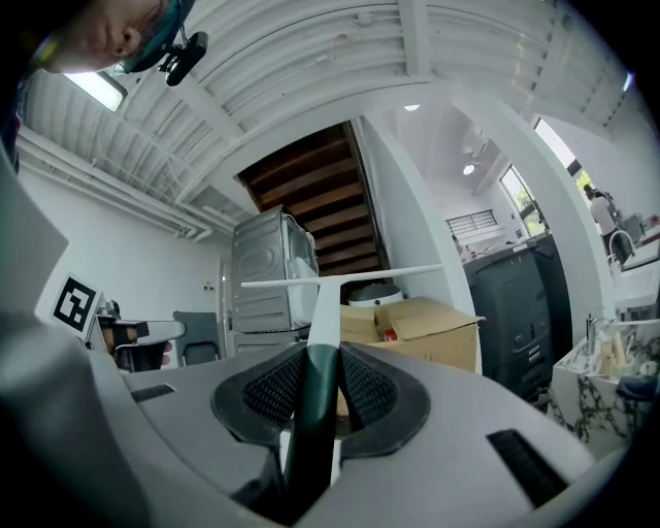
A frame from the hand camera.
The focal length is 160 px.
So how far away from us is the spot at (246, 216) in this picture? Reply in plain English.
=> The depth of the spot at (246, 216) is 229 cm.
What's the distance from my viewpoint to the spot at (253, 332)? Reply in plain English.
=> The spot at (253, 332) lies at roughly 88 cm from the camera.
Estimate the distance between the camera and the spot at (282, 298). Reply in plain English.
=> In camera coordinates, the spot at (282, 298) has a depth of 87 cm.
distance from camera to the spot at (364, 156)? Reply in plain English.
=> Relative to the camera, the spot at (364, 156) sits at a depth of 147 cm.
whats closer to the camera the spot at (221, 257) or the spot at (190, 317)
Reply in plain English.
=> Depth-wise, of the spot at (221, 257) and the spot at (190, 317), the nearer is the spot at (190, 317).
Give the depth of the spot at (197, 354) relative to the camera. Reply in plain English.
=> The spot at (197, 354) has a depth from the camera of 143 cm.
